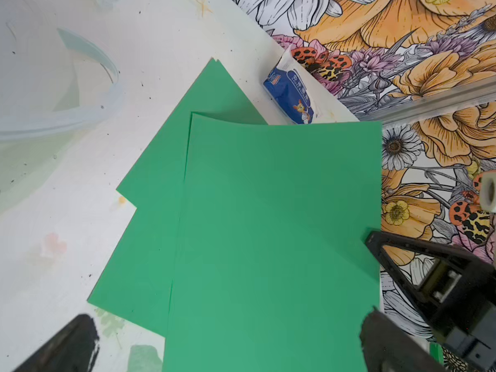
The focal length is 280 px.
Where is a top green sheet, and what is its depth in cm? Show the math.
Location: (275, 283)
Endpoints: (174, 272), (379, 275)
Apparent size = sqrt((379 - 174)^2 + (275 - 272)^2) = 205 px
Physical size ≈ 19.5 cm
Depth = focal length * physical size / apparent size = 280 * 19.5 / 205 = 26.6 cm
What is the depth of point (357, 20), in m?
0.468
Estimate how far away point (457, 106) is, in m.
0.672
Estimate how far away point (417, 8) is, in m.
0.444
